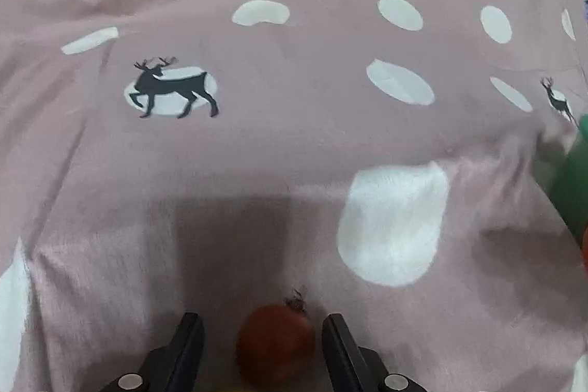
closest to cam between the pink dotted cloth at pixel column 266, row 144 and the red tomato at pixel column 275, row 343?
red tomato
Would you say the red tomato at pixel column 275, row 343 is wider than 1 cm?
Yes
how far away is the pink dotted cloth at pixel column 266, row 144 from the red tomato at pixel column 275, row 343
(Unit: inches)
4.6
